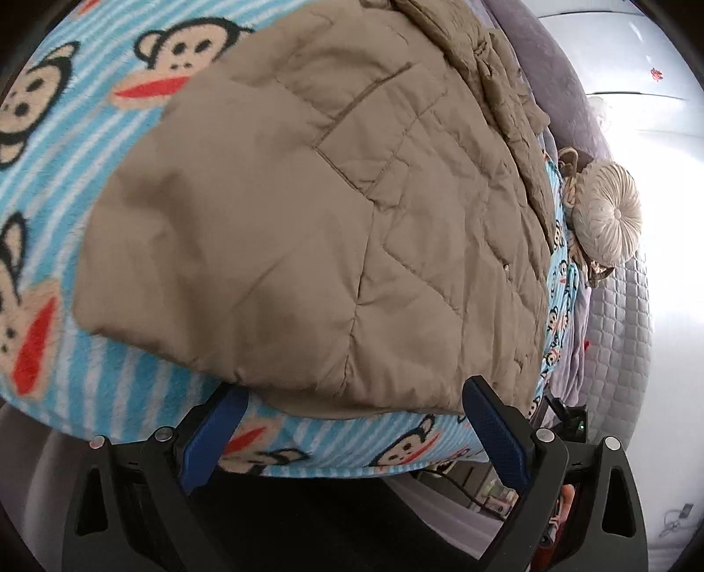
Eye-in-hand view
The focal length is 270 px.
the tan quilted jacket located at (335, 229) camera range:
10.8 centimeters
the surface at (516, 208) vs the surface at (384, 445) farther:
the surface at (516, 208)
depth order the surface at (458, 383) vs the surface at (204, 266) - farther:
the surface at (458, 383)
